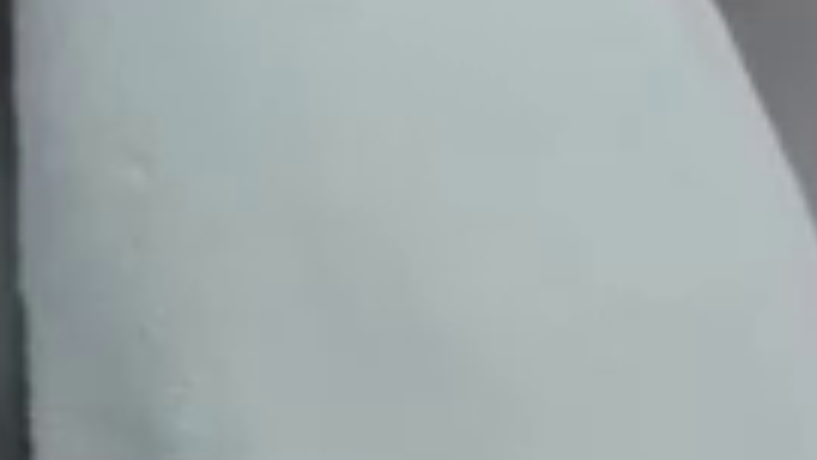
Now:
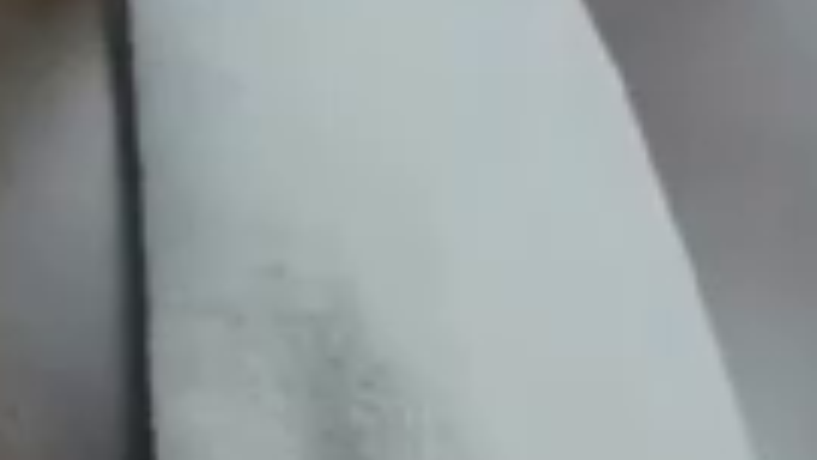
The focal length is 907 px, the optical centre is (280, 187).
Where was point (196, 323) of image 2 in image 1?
[64, 302]
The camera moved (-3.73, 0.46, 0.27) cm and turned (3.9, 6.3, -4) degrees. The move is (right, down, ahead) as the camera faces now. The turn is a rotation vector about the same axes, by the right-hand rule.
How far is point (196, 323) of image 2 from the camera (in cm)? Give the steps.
Same point in image 1: (64, 302)
Lens distortion: small
With the camera's turn undone = (64, 302) rotated by (-3.9, -6.3, 4) degrees = (-58, 351)
Disparity in x = -58 - 196 = -254 px
Pixels from centre = -58 - 280 = -338 px
Depth = (focal length × move right - pixels from centre × move ahead) / disparity = (907 × (-3.73) - (-338) × 0.27) / (-254) = (-3383.11 - (-91.26)) / (-254) = -3291.85 / (-254) = 13.0 cm
